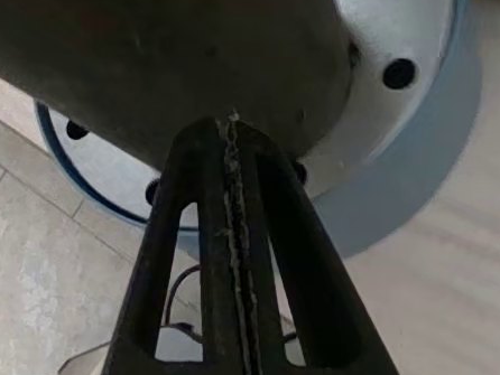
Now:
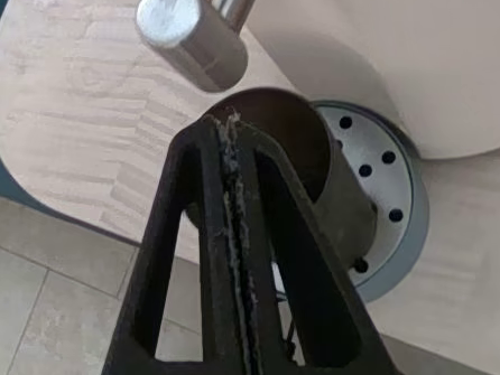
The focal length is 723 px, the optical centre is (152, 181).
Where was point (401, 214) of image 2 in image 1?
[415, 72]
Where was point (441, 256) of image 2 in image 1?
[482, 206]
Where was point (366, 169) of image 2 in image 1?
out of view
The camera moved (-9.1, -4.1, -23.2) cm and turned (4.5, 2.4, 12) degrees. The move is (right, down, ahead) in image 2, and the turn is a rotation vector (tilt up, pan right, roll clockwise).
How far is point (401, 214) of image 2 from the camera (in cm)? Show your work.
In image 1: (415, 72)
Lens distortion: small
Without the rotation = (415, 72) rotated by (-4.5, -2.4, -12) degrees = (357, 82)
Disparity in y = 82 - 214 = -132 px
Pixels from centre = 82 - 181 = -99 px
Depth = (focal length × move down - pixels from centre × move ahead) / disparity = (723 × (-4.1) - (-99) × (-23.2)) / (-132) = (-2964.3 - 2296.8) / (-132) = -5261.1 / (-132) = 39.9 cm
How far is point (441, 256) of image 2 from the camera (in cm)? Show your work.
In image 1: (482, 206)
Lens distortion: small
Without the rotation = (482, 206) rotated by (-4.5, -2.4, -12) degrees = (451, 197)
Disparity in y = 197 - 256 = -59 px
Pixels from centre = 197 - 181 = 16 px
Depth = (focal length × move down - pixels from centre × move ahead) / disparity = (723 × (-4.1) - 16 × (-23.2)) / (-59) = (-2964.3 - (-371.2)) / (-59) = -2593.1 / (-59) = 44.0 cm
